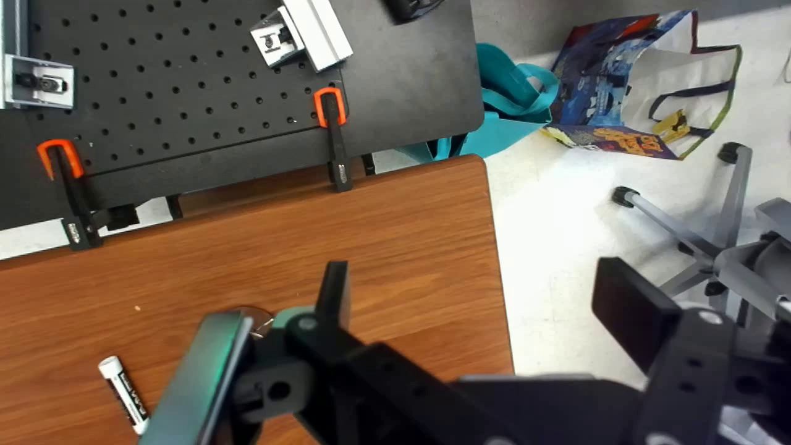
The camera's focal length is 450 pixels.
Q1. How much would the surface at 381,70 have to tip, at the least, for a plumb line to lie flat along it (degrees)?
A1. 89

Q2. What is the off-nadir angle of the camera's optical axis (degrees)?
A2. 18

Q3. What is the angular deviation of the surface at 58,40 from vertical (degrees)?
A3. 89

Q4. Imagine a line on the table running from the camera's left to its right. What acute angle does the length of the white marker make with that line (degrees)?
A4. 73

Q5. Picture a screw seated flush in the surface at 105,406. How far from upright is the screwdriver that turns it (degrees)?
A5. 0

